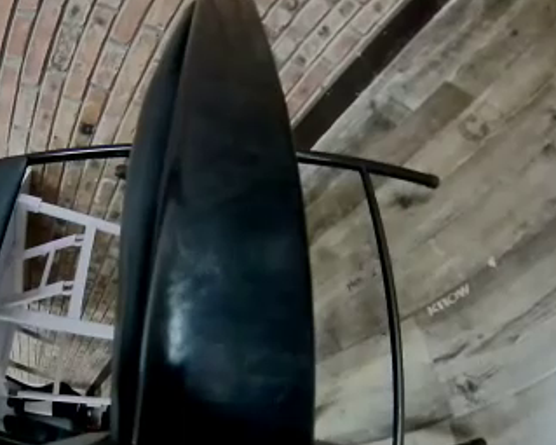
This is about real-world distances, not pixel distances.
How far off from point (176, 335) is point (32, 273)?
1.210m

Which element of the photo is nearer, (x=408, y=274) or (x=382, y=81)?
(x=408, y=274)

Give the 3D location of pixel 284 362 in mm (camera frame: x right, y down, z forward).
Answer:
(4, 38, 68)

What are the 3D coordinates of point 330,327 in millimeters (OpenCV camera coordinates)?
(129, 232, 594)

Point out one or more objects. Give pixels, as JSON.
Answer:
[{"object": "floor plank", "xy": [450, 304]}]

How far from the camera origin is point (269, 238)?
8.3 cm

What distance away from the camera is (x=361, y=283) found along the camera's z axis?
0.591 m

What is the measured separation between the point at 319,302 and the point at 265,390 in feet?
1.994

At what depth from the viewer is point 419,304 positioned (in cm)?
49.0

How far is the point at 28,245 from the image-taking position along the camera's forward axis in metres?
0.703

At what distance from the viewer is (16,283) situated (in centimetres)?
57.6

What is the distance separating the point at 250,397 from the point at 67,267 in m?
1.139

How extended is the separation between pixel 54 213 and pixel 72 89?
33.1 centimetres

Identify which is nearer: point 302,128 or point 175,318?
point 175,318

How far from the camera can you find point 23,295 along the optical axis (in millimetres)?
414

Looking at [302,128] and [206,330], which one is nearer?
[206,330]

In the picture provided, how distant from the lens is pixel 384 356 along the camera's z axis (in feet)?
1.593

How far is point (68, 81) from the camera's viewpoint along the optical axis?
1.706 feet
